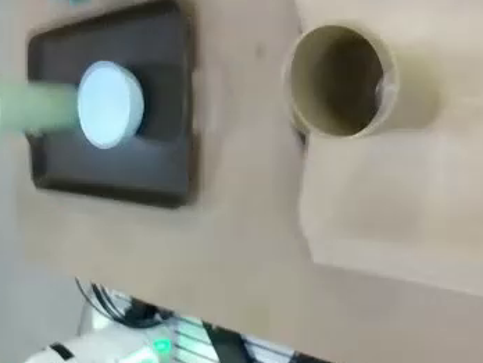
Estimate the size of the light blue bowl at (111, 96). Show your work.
Actual size ≈ 11.4 cm
Opposite edges: (111, 63), (111, 146)
Size in the image = 146 - 63 = 83 px
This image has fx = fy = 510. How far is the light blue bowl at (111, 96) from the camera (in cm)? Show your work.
Depth = focal length * actual size / size in the image = 510 * 11.4 / 83 = 70.0 cm
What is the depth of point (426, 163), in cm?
44.2
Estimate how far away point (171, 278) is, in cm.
73.1
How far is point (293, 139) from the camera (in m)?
0.548
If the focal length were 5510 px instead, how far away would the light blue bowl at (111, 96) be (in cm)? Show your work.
Depth = focal length * actual size / size in the image = 5510 * 11.4 / 83 = 756.8 cm
